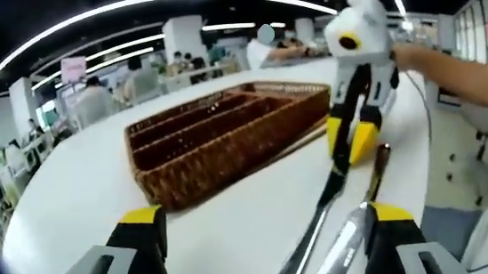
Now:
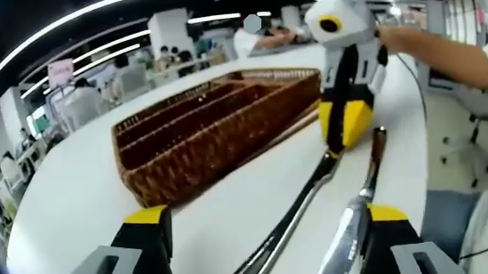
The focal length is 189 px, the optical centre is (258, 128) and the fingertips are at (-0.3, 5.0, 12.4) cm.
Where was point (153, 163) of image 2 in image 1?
[167, 166]
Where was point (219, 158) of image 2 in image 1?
[227, 166]
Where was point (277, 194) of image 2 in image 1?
[284, 207]
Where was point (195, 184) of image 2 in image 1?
[204, 189]
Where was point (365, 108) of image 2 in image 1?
[374, 128]
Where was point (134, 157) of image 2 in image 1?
[147, 159]
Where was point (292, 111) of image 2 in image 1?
[300, 125]
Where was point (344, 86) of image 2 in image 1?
[353, 103]
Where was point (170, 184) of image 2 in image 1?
[181, 187]
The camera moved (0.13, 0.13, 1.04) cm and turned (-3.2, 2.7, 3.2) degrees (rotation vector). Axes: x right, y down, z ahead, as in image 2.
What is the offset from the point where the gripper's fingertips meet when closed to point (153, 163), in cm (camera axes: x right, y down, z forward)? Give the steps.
Match in image 1: (167, 166)
Lens distortion: too large to triangulate
Depth ≈ 14.2 cm
Right of the camera ≈ -9.0 cm
Down from the camera ≈ 3.0 cm
From the fingertips = (right, down, depth) − fingertips = (-9.0, 3.0, 14.2) − (-0.3, 5.0, 12.4) = (-8.7, -2.0, 1.8) cm
Between the fingers? no
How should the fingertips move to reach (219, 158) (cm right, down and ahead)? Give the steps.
Match in image 1: (227, 166)
Lens distortion: small
Without the rotation = (227, 166) rotated by (3.2, -2.7, -3.2) degrees = (220, 157)
Shift in x = 220 − 219 = 1 px, too small to triangulate
Depth ≈ 19.3 cm
Right of the camera = (x − centre x) × depth ÷ focal length = (219 − 258) × 19.3 ÷ 189 = -4.0 cm
Down from the camera = (y − centre y) × depth ÷ focal length = (158 − 128) × 19.3 ÷ 189 = 3.1 cm
From the fingertips = (right, down, depth) − fingertips = (-4.0, 3.1, 19.3) − (-0.3, 5.0, 12.4) = (-3.7, -1.9, 6.9) cm
Between the fingers? no
